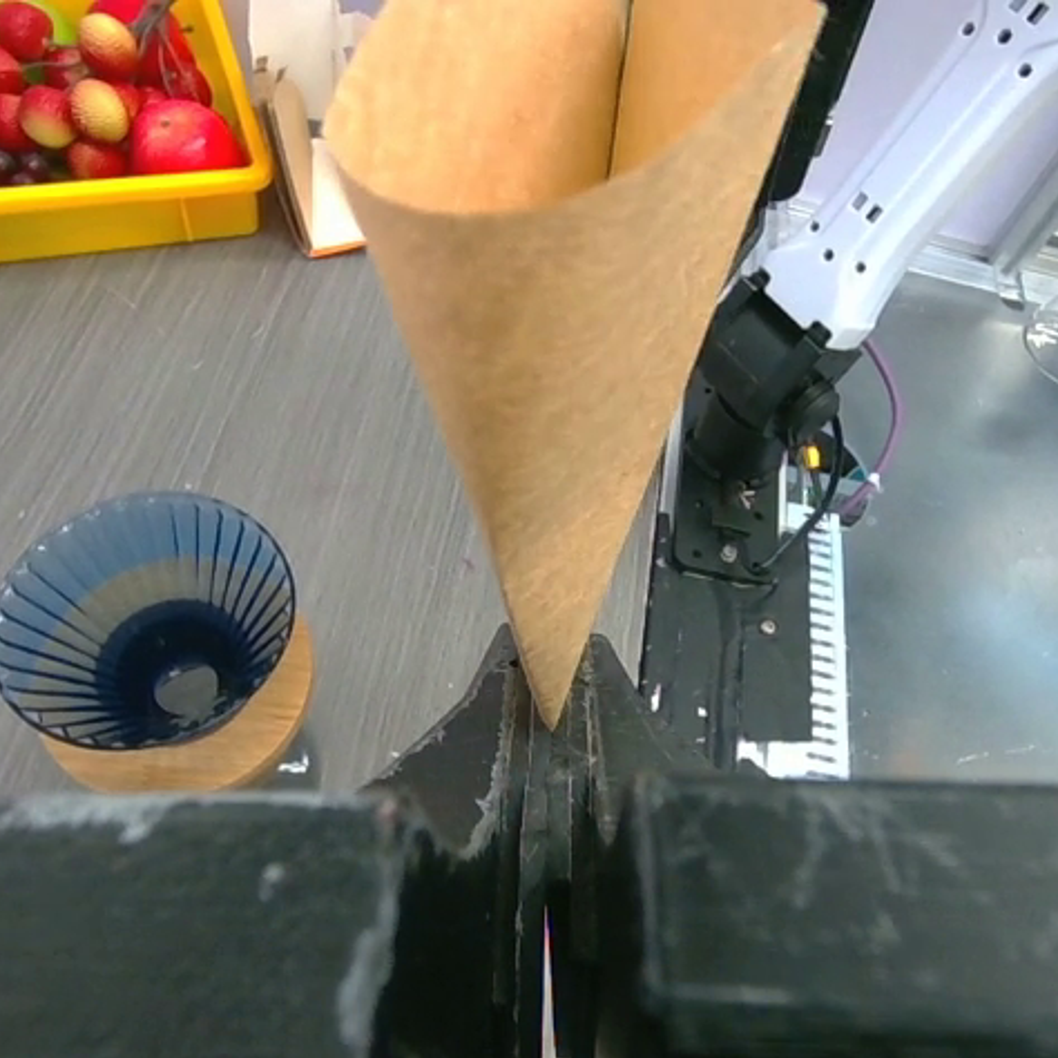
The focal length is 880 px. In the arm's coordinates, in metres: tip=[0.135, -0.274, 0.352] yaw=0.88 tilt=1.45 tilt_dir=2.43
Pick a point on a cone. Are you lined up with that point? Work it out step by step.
Cone: at (554, 356)
Going straight down, the gripper lands at: (455, 947)
Gap right in the image ~ -0.012 m (as if seen from straight overhead; perspective puts the point's pixel right of the landing spot)
Gap up in the image ~ -0.019 m (as if seen from straight overhead; perspective puts the point's pixel above the landing spot)
Image right, in the arm's axes = (cos(yaw), sin(yaw)) = (cos(0.88), sin(0.88)) = (0.637, 0.771)
Image up, in the arm's axes = (-sin(yaw), cos(yaw)) = (-0.771, 0.637)
Move = gap right * image right + gap up * image up = -0.012 * (0.637, 0.771) + (-0.019) * (-0.771, 0.637) = (0.007, -0.021) m
Target = tip + move = (0.135, -0.274) + (0.007, -0.021) = (0.142, -0.295) m
Distance to move = sqrt(0.007**2 + (-0.021)**2) = 0.022 m
Lined up (within 0.02 m)? 0.022 >= 0.02, so no
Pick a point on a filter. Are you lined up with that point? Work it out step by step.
Filter: at (137, 626)
Going straight down, the gripper lands at: (455, 947)
Gap right in the image ~ -0.135 m
Gap up in the image ~ 0.090 m
Image right, in the arm's axes = (cos(yaw), sin(yaw)) = (cos(0.88), sin(0.88)) = (0.637, 0.771)
Image up, in the arm's axes = (-sin(yaw), cos(yaw)) = (-0.771, 0.637)
Move = gap right * image right + gap up * image up = -0.135 * (0.637, 0.771) + 0.090 * (-0.771, 0.637) = (-0.155, -0.047) m
Target = tip + move = (0.135, -0.274) + (-0.155, -0.047) = (-0.020, -0.321) m
Distance to move = sqrt((-0.155)**2 + (-0.047)**2) = 0.162 m
Lined up (within 0.02 m)? 0.162 >= 0.02, so no
